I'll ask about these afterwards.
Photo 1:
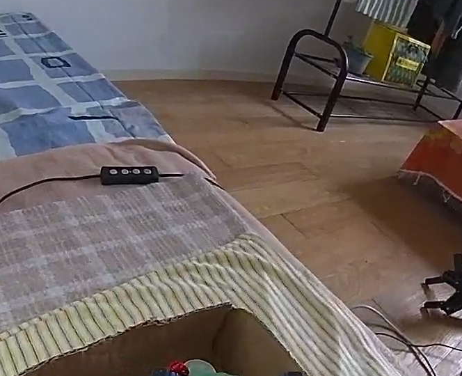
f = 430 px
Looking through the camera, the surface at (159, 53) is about 1.7 meters away.
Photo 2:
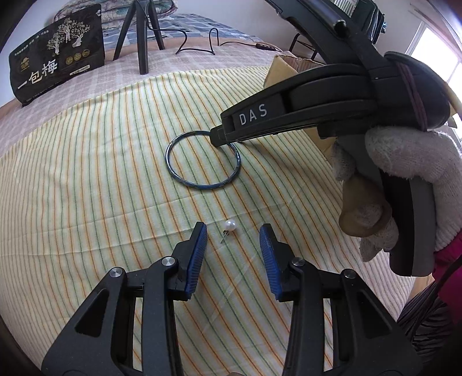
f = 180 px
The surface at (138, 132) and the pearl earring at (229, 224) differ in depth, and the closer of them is the pearl earring at (229, 224).
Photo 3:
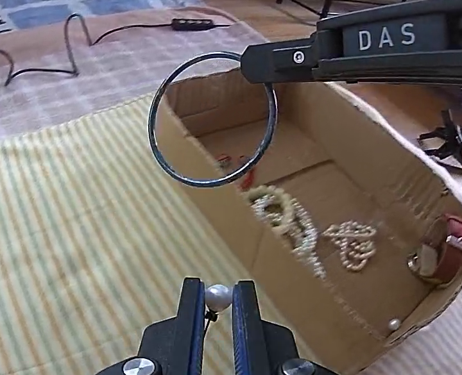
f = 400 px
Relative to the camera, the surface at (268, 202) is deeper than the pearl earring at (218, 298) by 0.2 meters.
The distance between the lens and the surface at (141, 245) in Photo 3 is 0.3 meters.
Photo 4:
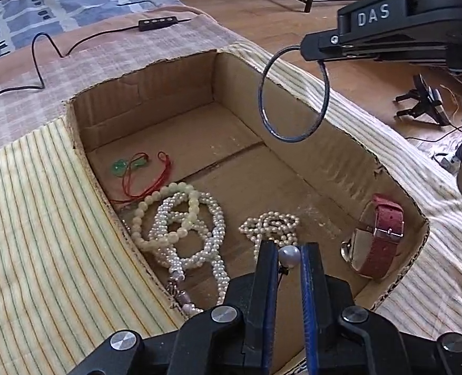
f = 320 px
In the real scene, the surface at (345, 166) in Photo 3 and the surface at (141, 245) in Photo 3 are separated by 0.2 meters, point to point.
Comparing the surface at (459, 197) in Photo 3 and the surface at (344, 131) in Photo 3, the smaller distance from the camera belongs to the surface at (459, 197) in Photo 3.
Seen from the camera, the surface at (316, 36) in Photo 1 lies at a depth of 1.7 meters.
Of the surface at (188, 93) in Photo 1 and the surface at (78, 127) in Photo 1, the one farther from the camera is the surface at (188, 93) in Photo 1.
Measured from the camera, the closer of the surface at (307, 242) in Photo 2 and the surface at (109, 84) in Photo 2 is the surface at (307, 242) in Photo 2.
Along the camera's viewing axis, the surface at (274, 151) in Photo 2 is 0.2 meters out.
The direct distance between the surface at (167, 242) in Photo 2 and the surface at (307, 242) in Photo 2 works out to 0.1 meters.
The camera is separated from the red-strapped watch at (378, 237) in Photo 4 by 0.2 meters.
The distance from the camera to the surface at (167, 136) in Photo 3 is 0.3 meters.
